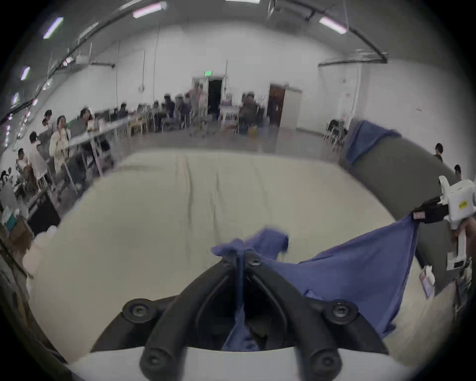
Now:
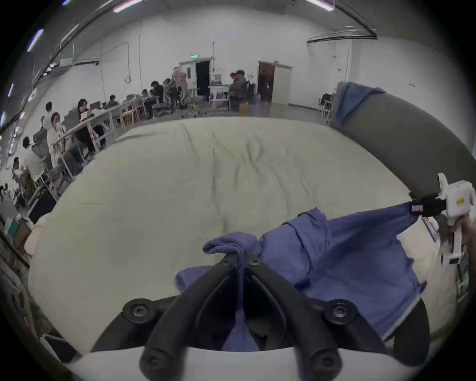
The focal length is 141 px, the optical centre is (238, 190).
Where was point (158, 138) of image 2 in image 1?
[158, 176]
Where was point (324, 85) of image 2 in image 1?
[332, 110]
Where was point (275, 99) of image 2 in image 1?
[284, 123]
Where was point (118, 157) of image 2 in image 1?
[115, 193]
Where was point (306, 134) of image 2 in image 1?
[315, 181]
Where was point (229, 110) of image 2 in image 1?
[238, 132]
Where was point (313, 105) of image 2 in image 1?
[320, 131]
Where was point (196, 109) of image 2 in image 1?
[205, 129]
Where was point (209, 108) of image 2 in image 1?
[217, 128]
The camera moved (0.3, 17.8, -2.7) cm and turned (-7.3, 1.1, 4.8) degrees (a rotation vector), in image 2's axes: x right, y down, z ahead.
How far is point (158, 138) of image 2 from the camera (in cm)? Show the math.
Match in image 1: (158, 176)
Lens distortion: too large to triangulate
Estimated depth ~ 71.5 cm
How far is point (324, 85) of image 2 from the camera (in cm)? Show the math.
Match in image 1: (332, 110)
Lens distortion: too large to triangulate
Estimated depth ~ 520.4 cm
